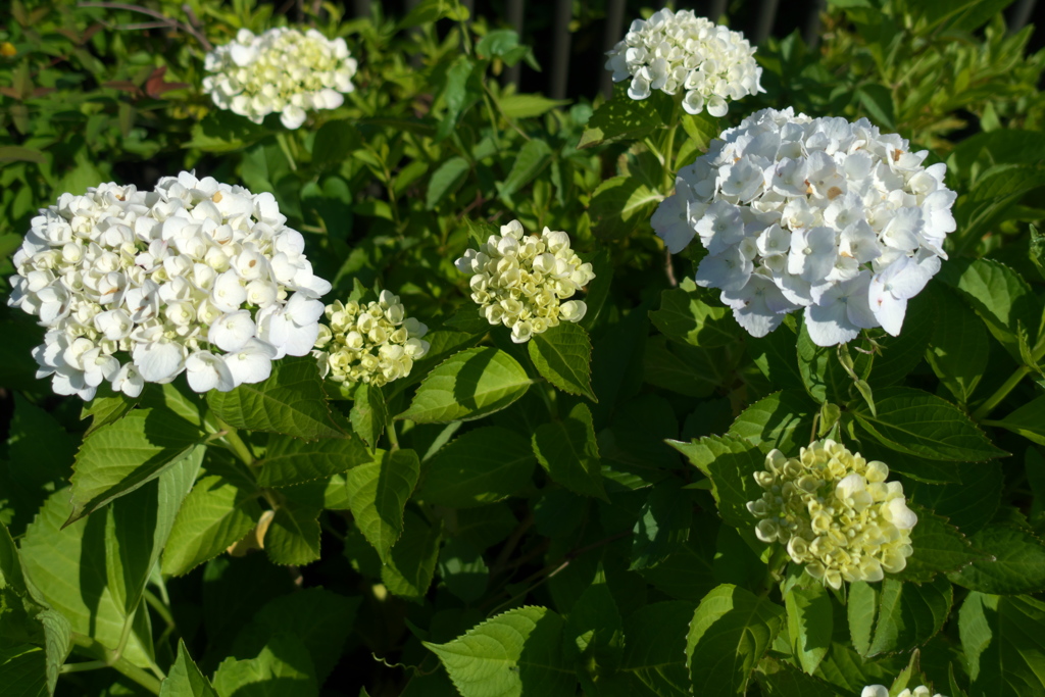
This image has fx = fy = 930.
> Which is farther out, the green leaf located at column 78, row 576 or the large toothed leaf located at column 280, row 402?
green leaf
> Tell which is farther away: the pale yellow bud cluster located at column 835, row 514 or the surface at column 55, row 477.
surface at column 55, row 477
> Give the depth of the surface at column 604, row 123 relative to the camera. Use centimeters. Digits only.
62.4
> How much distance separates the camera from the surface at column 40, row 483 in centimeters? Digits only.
62.3
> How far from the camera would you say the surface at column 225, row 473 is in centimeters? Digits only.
59.1
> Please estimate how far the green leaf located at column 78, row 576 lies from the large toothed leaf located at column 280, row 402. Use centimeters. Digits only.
20.1
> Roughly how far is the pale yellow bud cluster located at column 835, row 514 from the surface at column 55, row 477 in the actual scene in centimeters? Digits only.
49.2
